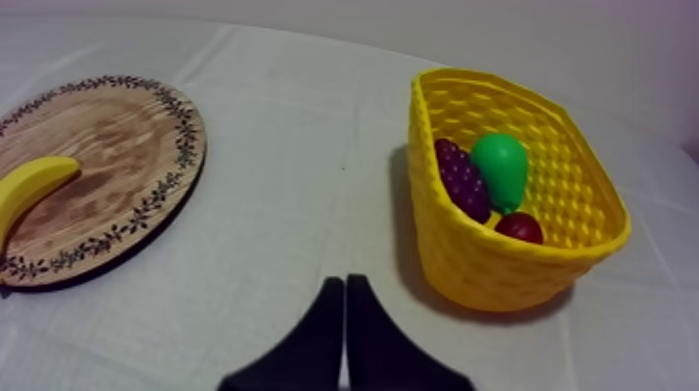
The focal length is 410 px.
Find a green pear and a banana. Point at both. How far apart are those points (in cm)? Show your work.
Green pear: pixel (502, 166), depth ≈ 37.5 cm
Banana: pixel (27, 187), depth ≈ 27.2 cm
Offset across the image ≈ 43.7 cm
Depth offset = 37.5 - 27.2 = 10.3 cm
Total distance = sqrt(offset across the image^2 + depth offset^2) = sqrt(43.7^2 + 10.3^2) = 44.9 cm
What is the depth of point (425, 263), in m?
0.30
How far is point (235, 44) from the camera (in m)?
0.55
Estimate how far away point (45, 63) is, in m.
0.45
